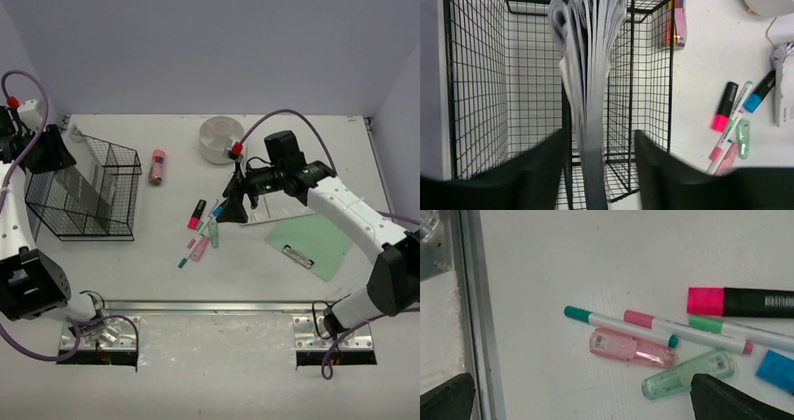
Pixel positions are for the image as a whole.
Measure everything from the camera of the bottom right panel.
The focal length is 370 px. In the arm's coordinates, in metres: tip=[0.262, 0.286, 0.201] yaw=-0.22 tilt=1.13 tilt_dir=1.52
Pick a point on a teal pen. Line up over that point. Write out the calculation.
Teal pen: pixel (618, 326)
Going straight down, the gripper lands at: (657, 405)
Gap right in the picture ≈ -0.034 m
Gap up in the picture ≈ 0.078 m
Picture right, in the arm's axes = (cos(yaw), sin(yaw)) = (cos(-0.22), sin(-0.22)) = (0.976, -0.218)
Picture up, in the arm's axes = (-sin(yaw), cos(yaw)) = (0.218, 0.976)
Move = gap right * picture right + gap up * picture up = -0.034 * (0.976, -0.218) + 0.078 * (0.218, 0.976) = (-0.016, 0.084) m
Target = tip + move = (0.262, 0.286) + (-0.016, 0.084) = (0.246, 0.370) m
Length of the move = sqrt((-0.016)^2 + 0.084^2) = 0.086 m
Lined up before moving (within 0.02 m)? 0.086 >= 0.02, so no
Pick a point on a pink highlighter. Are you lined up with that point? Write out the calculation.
Pink highlighter: pixel (749, 301)
Going straight down, the gripper lands at: (657, 405)
Gap right in the picture ≈ 0.088 m
Gap up in the picture ≈ 0.087 m
Picture right, in the arm's axes = (cos(yaw), sin(yaw)) = (cos(-0.22), sin(-0.22)) = (0.976, -0.218)
Picture up, in the arm's axes = (-sin(yaw), cos(yaw)) = (0.218, 0.976)
Move = gap right * picture right + gap up * picture up = 0.088 * (0.976, -0.218) + 0.087 * (0.218, 0.976) = (0.105, 0.066) m
Target = tip + move = (0.262, 0.286) + (0.105, 0.066) = (0.367, 0.352) m
Length of the move = sqrt(0.105^2 + 0.066^2) = 0.124 m
Lined up (within 0.02 m)? 0.124 >= 0.02, so no
